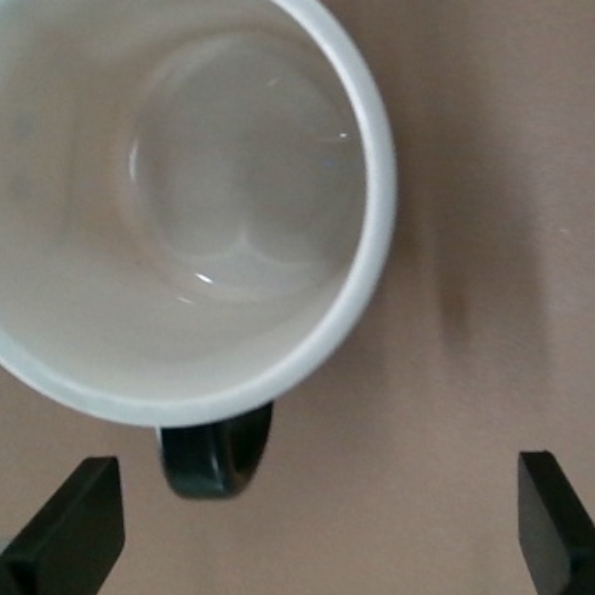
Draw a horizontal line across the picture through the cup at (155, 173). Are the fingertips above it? no
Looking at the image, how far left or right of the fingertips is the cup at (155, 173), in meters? left 0.057 m
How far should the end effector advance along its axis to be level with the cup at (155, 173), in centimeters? approximately 6.2 cm
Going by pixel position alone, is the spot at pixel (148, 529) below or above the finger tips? below
